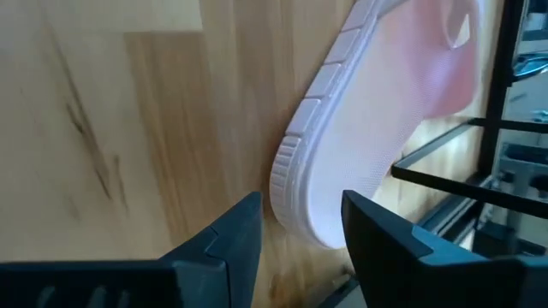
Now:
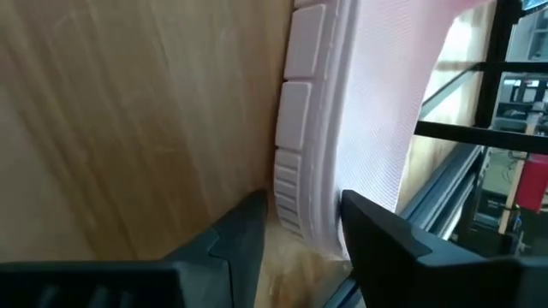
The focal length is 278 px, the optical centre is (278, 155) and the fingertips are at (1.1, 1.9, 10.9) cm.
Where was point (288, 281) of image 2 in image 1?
[284, 282]
